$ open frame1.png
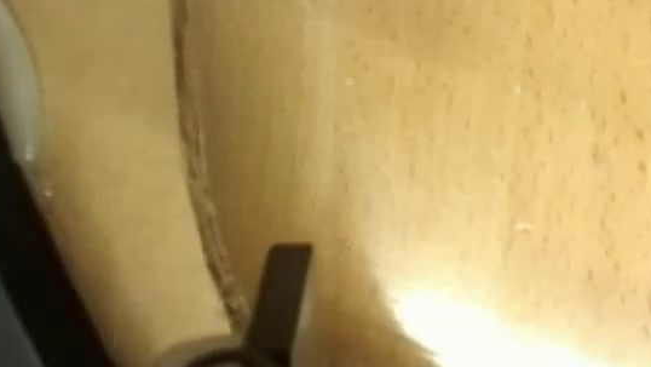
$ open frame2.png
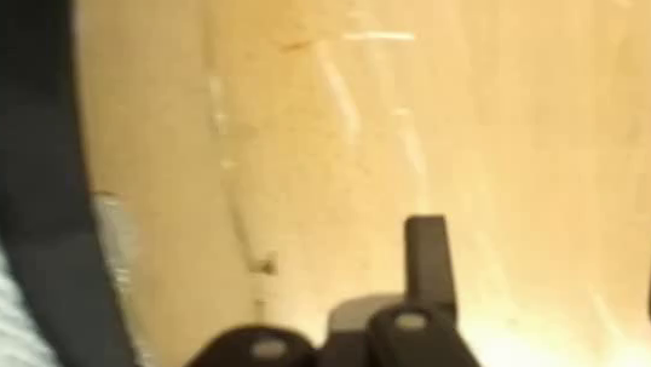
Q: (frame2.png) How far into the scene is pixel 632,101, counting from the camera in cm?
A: 38.2 centimetres.
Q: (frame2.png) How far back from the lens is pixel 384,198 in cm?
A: 37.3 centimetres.
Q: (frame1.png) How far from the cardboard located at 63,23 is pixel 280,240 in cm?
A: 8.6 centimetres.
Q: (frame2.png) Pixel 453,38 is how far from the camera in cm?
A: 35.7 centimetres.
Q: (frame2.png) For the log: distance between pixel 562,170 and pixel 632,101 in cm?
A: 4.3 centimetres.
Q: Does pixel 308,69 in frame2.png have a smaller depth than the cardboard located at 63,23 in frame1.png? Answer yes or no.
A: No.
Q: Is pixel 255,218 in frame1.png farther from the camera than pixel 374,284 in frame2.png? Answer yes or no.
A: No.
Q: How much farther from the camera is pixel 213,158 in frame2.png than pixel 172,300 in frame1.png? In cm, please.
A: 18.4 centimetres.
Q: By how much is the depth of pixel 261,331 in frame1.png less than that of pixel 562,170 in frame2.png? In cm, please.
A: 26.0 centimetres.
